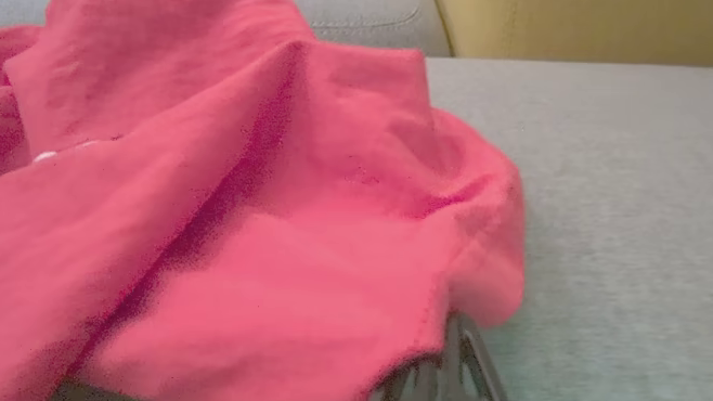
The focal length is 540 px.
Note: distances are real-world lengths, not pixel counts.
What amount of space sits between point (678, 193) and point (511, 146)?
73 millimetres

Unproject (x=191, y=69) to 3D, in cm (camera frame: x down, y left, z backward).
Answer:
(-4.6, 5.8, -21.1)

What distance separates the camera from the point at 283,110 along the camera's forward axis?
6.93 inches

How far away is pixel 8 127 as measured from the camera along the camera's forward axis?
0.20 metres

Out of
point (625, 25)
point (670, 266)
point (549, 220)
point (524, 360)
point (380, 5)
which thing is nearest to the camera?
point (524, 360)

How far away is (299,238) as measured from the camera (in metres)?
0.13

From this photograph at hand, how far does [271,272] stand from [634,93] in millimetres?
257

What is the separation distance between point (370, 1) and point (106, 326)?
48.3 cm

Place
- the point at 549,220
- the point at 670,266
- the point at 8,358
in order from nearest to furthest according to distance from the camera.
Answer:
the point at 8,358 → the point at 670,266 → the point at 549,220

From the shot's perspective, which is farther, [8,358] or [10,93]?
[10,93]

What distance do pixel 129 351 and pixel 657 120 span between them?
0.863 feet

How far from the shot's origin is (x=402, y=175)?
0.16 m

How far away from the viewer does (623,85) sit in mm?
310

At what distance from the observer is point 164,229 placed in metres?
0.14

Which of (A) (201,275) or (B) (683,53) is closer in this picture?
(A) (201,275)

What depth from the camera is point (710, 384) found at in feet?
0.44

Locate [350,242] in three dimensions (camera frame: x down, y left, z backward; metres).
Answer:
(0.011, 0.001, -0.140)

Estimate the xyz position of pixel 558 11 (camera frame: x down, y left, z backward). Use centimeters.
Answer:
(-15.8, -17.0, -45.8)

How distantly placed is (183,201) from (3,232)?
0.05 m

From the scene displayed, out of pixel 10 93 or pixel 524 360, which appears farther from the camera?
pixel 10 93

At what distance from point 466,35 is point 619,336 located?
45.1 centimetres

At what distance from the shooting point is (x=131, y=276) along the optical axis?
5.23 inches

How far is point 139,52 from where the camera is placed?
210 mm
